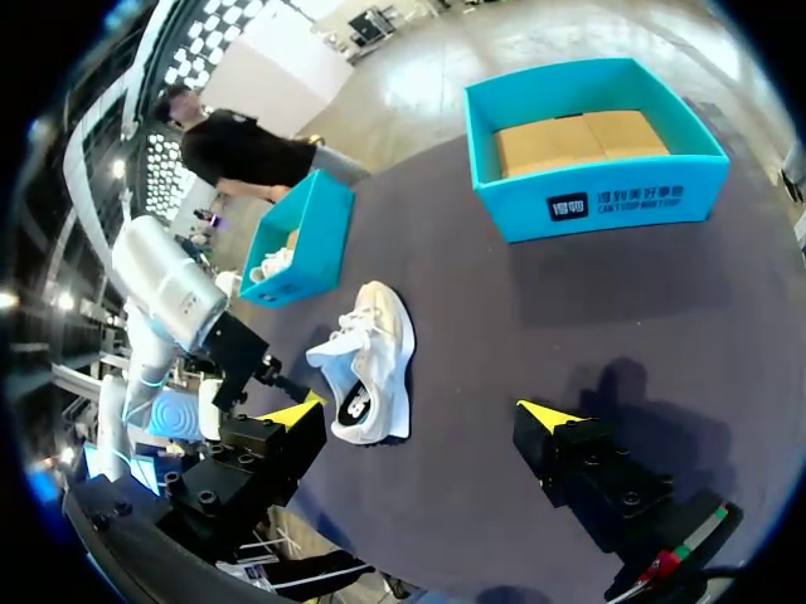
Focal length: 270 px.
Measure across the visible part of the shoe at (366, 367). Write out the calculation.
Physical span ≈ 15.0 cm
Opposite edges: (328, 381), (412, 351)
Span in pixels = √((412 - 328)² + (381 - 351)²) = 89 px
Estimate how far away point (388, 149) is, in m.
2.193
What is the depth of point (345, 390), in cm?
41.3
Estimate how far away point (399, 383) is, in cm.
42.1
